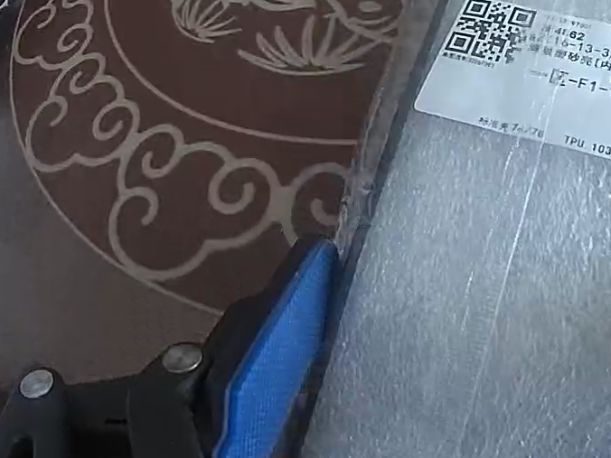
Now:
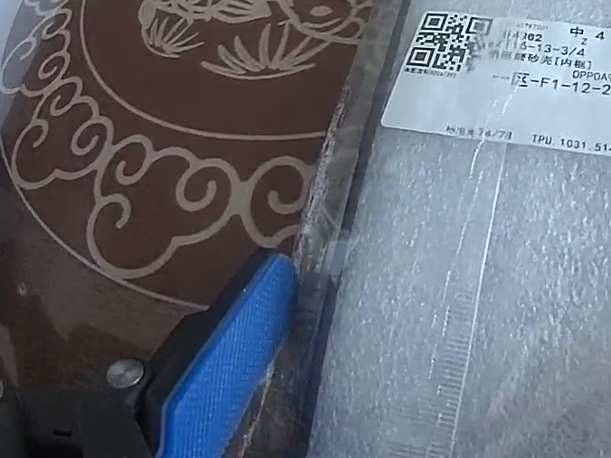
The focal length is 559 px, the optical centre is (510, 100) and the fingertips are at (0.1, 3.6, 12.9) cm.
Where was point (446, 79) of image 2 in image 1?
[484, 69]
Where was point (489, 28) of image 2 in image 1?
[532, 21]
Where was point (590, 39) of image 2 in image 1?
out of view
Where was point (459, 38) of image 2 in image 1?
[501, 28]
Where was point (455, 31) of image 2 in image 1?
[498, 20]
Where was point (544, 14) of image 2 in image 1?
[589, 13]
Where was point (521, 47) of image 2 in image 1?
[562, 44]
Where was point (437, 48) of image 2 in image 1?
[477, 35]
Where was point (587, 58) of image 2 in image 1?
out of view
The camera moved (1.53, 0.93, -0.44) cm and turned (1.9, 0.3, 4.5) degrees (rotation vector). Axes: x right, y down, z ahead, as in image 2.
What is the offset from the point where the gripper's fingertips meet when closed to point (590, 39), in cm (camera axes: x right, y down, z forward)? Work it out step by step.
Match in image 1: out of view, so can't triangulate
Depth by eye: about 14.4 cm
Right of the camera = (x - centre x) * depth / focal length = (590 - 510) * 14.4 / 559 = 2.1 cm
Down from the camera = (y - centre y) * depth / focal length = (39 - 100) * 14.4 / 559 = -1.6 cm
From the fingertips = (right, down, depth) - fingertips = (2.1, -1.6, 14.4) - (0.1, 3.6, 12.9) = (2.0, -5.2, 1.5) cm
Between the fingers? no
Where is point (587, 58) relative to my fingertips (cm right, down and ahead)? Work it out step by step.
Match in image 1: out of view, so can't triangulate
Depth by eye: about 14.0 cm
Right of the camera = (x - centre x) * depth / focal length = (587 - 510) * 14.0 / 559 = 1.9 cm
Down from the camera = (y - centre y) * depth / focal length = (58 - 100) * 14.0 / 559 = -1.1 cm
From the fingertips = (right, down, depth) - fingertips = (1.9, -1.1, 14.0) - (0.1, 3.6, 12.9) = (1.8, -4.7, 1.1) cm
Between the fingers? no
